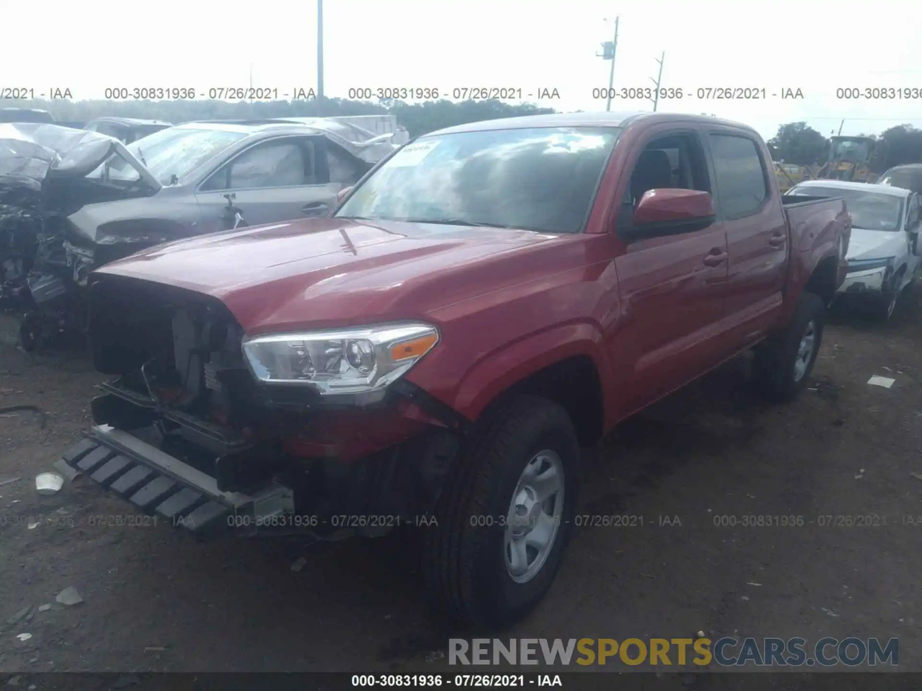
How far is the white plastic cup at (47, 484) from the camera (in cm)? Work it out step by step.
Edges: (35, 482), (64, 482)
Real span ≈ 15.1 cm
Span in pixels = 64 - 35 = 29 px
Focal length ≈ 770 px
Distance = focal length * real span / span in pixels = 770 * 15.1 / 29 = 400.9 cm
